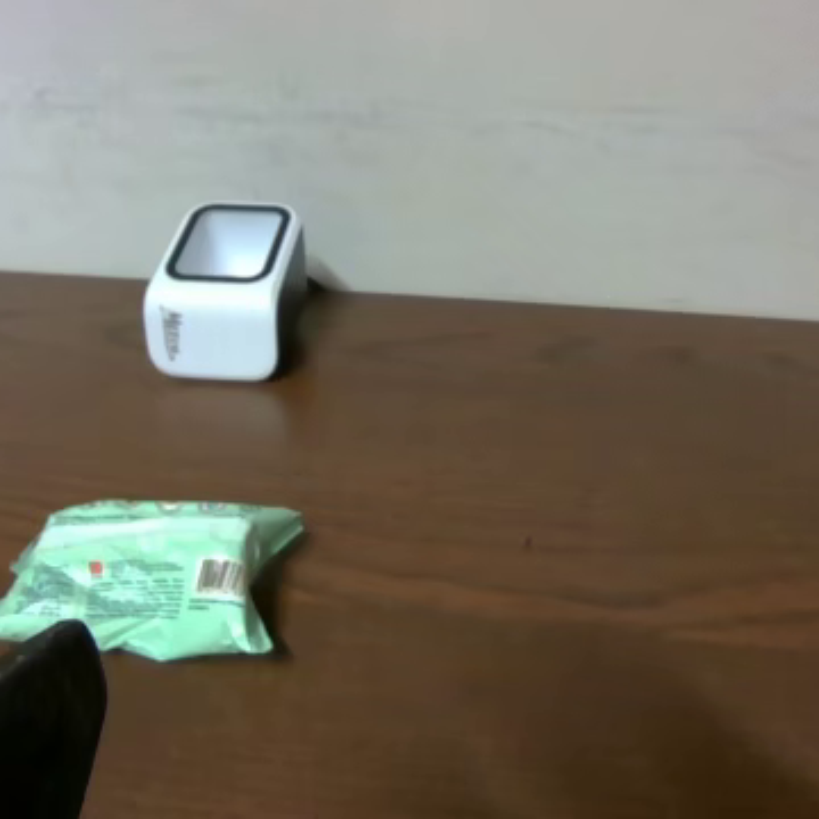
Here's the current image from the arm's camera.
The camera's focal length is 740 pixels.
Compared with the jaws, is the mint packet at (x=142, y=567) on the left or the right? That's left.
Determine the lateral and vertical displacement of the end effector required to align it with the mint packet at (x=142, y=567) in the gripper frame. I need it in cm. You'd move 13 centimeters left and 11 centimeters down.
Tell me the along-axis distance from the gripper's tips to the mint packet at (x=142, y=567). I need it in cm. That'd be 17 centimeters.
